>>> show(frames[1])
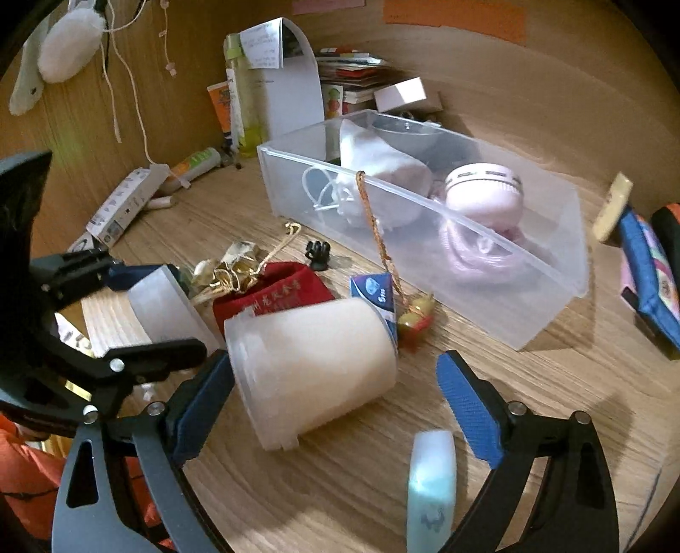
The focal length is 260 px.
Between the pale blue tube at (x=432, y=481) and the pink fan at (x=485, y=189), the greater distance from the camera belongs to the pink fan.
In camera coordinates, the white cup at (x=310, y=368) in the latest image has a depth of 9.3 centimetres.
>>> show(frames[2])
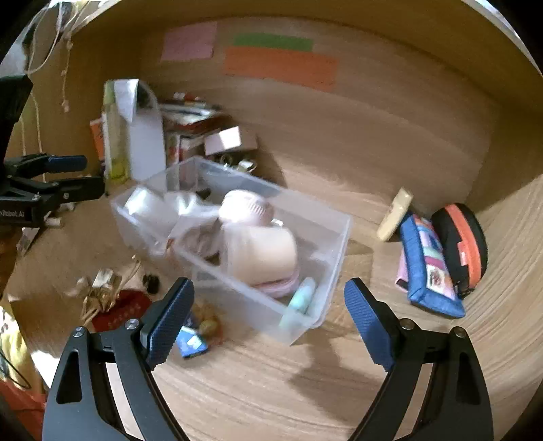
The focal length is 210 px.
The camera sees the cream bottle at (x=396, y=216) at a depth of 30.4 centimetres.
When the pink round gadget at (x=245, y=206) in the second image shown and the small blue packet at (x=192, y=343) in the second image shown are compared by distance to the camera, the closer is the small blue packet.
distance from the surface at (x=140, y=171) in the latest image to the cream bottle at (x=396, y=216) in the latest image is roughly 48.3 centimetres
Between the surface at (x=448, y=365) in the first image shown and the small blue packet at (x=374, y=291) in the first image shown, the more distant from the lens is the small blue packet at (x=374, y=291) in the first image shown.
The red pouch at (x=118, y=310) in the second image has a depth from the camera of 16.2 centimetres.
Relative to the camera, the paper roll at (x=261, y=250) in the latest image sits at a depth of 18.3 centimetres.
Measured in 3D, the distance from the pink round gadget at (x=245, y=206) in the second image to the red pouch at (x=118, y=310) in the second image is 17.7 centimetres.
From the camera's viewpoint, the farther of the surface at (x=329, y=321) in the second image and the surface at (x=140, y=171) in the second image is the surface at (x=140, y=171) in the second image.
